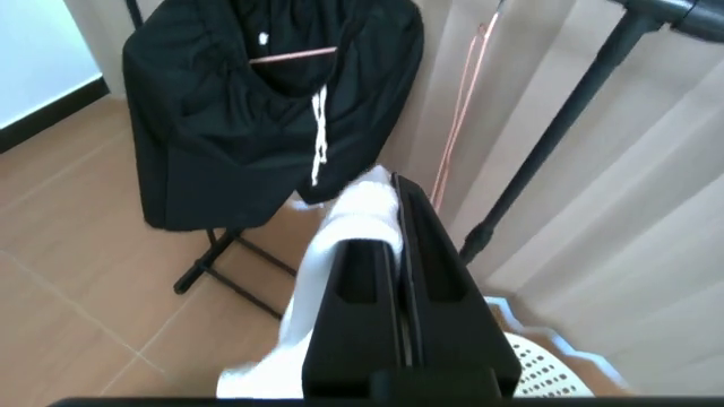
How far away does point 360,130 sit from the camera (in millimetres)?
667

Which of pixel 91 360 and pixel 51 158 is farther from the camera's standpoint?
pixel 51 158

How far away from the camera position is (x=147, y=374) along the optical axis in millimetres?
1152

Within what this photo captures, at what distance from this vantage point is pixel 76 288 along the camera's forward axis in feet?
4.18

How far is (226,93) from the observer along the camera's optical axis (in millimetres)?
524

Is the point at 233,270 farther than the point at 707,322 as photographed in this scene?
Yes

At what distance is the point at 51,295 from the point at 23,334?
5.21 inches

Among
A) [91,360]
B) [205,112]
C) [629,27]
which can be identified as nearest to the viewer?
[629,27]

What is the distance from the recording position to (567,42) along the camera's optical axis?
69.9 centimetres

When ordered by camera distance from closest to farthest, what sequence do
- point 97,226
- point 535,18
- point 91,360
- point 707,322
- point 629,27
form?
point 629,27
point 535,18
point 707,322
point 91,360
point 97,226

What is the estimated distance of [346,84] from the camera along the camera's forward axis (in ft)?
1.98

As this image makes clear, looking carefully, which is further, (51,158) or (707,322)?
(51,158)

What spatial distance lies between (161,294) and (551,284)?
52.66 inches

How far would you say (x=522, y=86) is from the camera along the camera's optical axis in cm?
79.5

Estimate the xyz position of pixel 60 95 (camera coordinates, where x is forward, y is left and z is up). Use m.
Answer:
(1.657, 1.367, 0.498)

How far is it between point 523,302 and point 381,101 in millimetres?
1062

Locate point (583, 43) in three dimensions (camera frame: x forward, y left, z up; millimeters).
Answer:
(701, -422, 309)

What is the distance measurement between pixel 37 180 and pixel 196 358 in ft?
3.43

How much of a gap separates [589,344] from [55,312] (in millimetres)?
1850

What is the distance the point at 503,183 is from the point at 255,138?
718mm

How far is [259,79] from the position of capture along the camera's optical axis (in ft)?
1.69

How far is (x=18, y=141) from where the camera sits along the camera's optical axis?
5.293ft

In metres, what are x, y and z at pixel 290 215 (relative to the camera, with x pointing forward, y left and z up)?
(1.560, 0.300, -0.043)
